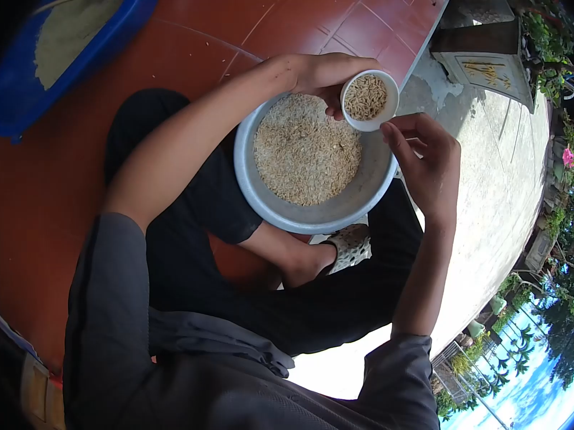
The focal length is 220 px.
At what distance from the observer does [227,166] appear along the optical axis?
0.31 metres

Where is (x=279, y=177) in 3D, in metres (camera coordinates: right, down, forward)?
(-0.014, -0.069, 0.397)

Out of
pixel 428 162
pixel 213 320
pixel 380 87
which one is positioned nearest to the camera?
pixel 428 162

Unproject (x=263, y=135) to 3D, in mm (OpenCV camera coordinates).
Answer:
(-40, -136, 358)

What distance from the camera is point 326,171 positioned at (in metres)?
0.42

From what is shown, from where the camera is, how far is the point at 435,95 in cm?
72.4

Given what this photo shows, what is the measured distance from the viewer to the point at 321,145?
39.2cm

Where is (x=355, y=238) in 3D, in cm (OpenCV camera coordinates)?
(19.0, 6.4, 59.0)

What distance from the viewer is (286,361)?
1.362ft

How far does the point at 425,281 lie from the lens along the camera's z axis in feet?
0.84

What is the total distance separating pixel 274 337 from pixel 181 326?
0.634ft

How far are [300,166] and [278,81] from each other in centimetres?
19.2

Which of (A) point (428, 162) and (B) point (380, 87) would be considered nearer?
(A) point (428, 162)

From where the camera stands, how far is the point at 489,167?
3.559 ft

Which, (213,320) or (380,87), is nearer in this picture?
(380,87)

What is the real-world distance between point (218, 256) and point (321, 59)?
40.9 cm

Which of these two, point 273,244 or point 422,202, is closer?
point 422,202

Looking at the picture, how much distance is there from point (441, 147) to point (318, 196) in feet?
0.92

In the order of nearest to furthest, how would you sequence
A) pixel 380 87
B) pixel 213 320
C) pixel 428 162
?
pixel 428 162 < pixel 380 87 < pixel 213 320

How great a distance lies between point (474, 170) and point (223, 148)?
1516 millimetres

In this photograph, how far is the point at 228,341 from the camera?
35.2 centimetres

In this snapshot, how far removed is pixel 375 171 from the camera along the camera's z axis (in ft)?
1.35

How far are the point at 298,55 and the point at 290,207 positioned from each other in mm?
278
